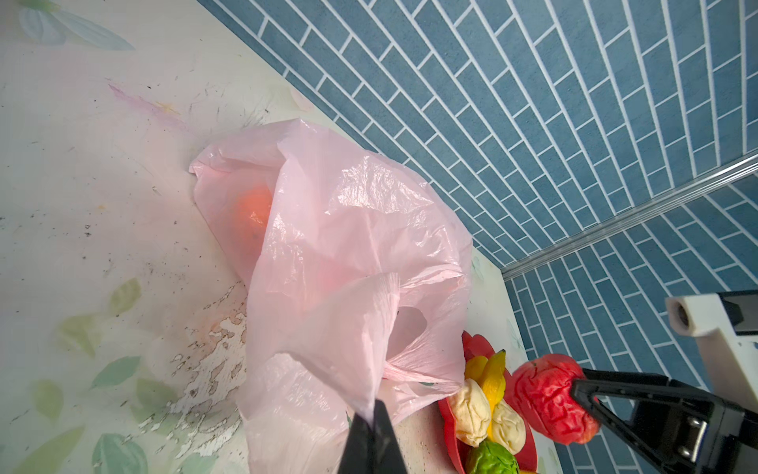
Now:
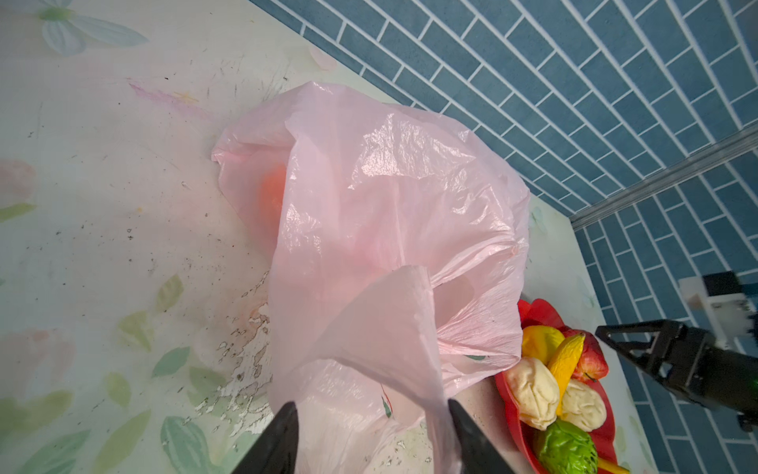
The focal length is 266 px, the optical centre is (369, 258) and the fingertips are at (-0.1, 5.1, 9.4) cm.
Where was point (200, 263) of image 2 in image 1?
[163, 270]
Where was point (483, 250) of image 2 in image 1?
[439, 273]
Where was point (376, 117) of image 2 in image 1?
[353, 156]
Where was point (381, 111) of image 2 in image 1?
[358, 153]
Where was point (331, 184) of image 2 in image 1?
[312, 204]
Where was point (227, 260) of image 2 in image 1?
[192, 270]
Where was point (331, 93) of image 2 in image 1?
[315, 131]
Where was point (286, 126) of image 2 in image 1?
[278, 147]
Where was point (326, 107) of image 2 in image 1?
[310, 141]
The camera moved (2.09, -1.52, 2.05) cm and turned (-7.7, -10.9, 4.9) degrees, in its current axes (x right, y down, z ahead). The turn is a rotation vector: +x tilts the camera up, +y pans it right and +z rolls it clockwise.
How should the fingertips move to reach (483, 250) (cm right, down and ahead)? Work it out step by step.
In image 1: (439, 273)
Lens distortion: small, but non-square pixels can throw off triangulation
Depth by eye ≈ 25.6 cm
Right of the camera = (x - centre x) · depth / focal length = (483 - 369) · 25.6 / 266 = 11.0 cm
Down from the camera = (y - centre y) · depth / focal length = (250 - 258) · 25.6 / 266 = -0.8 cm
From the fingertips = (right, down, depth) - fingertips = (11.0, -0.8, 25.6) - (-0.1, 5.1, 9.4) = (11.1, -5.9, 16.2) cm
Between the fingers? no
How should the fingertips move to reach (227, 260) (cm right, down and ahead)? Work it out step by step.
In image 1: (192, 270)
Lens distortion: small
Corrected for the turn = (192, 270) rotated by (7.7, 10.9, -4.9) degrees = (258, 246)
Shift in x = 258 - 227 = 31 px
Pixels from centre = 258 - 369 = -111 px
Depth = (focal length · move right - pixels from centre · move ahead) / shift = (266 · 2.09 - (-111) · 2.05) / 31 = (555.94 - (-227.55)) / 31 = 783.49 / 31 = 25.3 cm
Right of the camera = (x - centre x) · depth / focal length = (227 - 369) · 25.3 / 266 = -13.5 cm
Down from the camera = (y - centre y) · depth / focal length = (260 - 258) · 25.3 / 266 = 0.2 cm
From the fingertips = (right, down, depth) - fingertips = (-13.5, 0.2, 25.3) - (-0.1, 5.1, 9.4) = (-13.4, -4.9, 15.9) cm
Between the fingers? no
